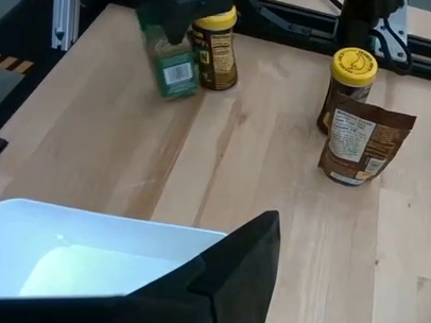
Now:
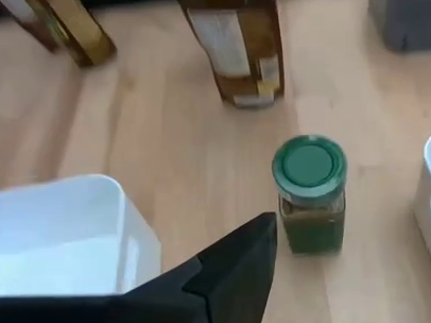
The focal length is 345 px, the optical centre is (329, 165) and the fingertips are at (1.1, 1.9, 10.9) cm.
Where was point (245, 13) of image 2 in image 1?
[383, 126]
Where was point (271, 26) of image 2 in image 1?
[397, 140]
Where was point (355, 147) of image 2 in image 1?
[419, 255]
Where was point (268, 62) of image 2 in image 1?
[377, 160]
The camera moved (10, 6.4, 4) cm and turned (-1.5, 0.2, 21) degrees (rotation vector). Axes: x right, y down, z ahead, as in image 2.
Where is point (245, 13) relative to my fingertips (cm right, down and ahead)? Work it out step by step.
Match in image 1: (383, 126)
Lens distortion: small
Without the rotation = (383, 126) rotated by (1.5, -0.2, -21) degrees = (363, 100)
Disparity in x = 363 - 245 = 118 px
Pixels from centre = 363 - 329 = 34 px
Depth = (focal length * move right - pixels from centre * move ahead) / disparity = (345 * 10 - 34 * 4) / 118 = (3450 - 136) / 118 = 3314 / 118 = 28.1 cm
Right of the camera = (x - centre x) * depth / focal length = (245 - 329) * 28.1 / 345 = -6.8 cm
Down from the camera = (y - centre y) * depth / focal length = (13 - 165) * 28.1 / 345 = -12.4 cm
Offset = (right, down, depth) - fingertips = (-6.8, -12.4, 28.1) - (1.1, 1.9, 10.9) = (-7.9, -14.3, 17.2) cm
Between the fingers? no
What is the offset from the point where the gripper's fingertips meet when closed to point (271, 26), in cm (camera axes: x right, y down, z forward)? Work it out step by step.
Match in image 1: (397, 140)
Lens distortion: small
Without the rotation = (397, 140) rotated by (1.5, -0.2, -21) degrees = (381, 109)
Disparity in x = 381 - 271 = 110 px
Pixels from centre = 381 - 329 = 52 px
Depth = (focal length * move right - pixels from centre * move ahead) / disparity = (345 * 10 - 52 * 4) / 110 = (3450 - 208) / 110 = 3242 / 110 = 29.5 cm
Right of the camera = (x - centre x) * depth / focal length = (271 - 329) * 29.5 / 345 = -5.0 cm
Down from the camera = (y - centre y) * depth / focal length = (26 - 165) * 29.5 / 345 = -11.9 cm
Offset = (right, down, depth) - fingertips = (-5.0, -11.9, 29.5) - (1.1, 1.9, 10.9) = (-6.1, -13.8, 18.6) cm
Between the fingers? no
